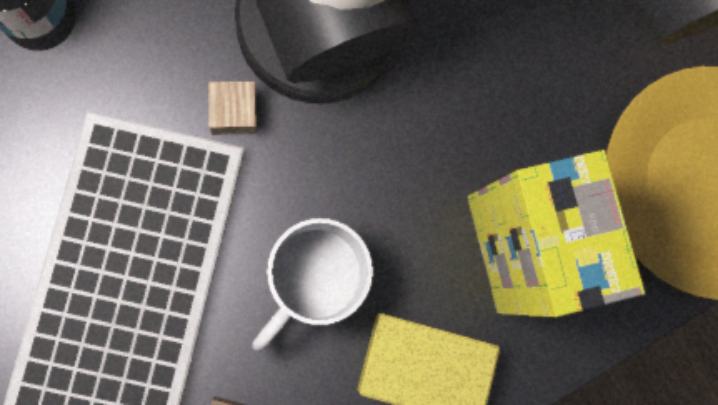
Find the distance between the keyboard at (107, 340) and the camera.

786 mm.

Report the depth value at the sponge at (428, 370).

785 mm.

Give me the depth of point (37, 344).

778 mm.

What's the camera's distance to the box at (555, 239)?

662 mm.

How far off is the mug at (315, 275) from whoever took this picture?

815 mm.

Is point (505, 330) in excess of 1000 mm from the lens? (yes/no)

No.

depth of point (633, 135)

839 mm.

For this image, determine the depth of point (392, 402).

781 mm.

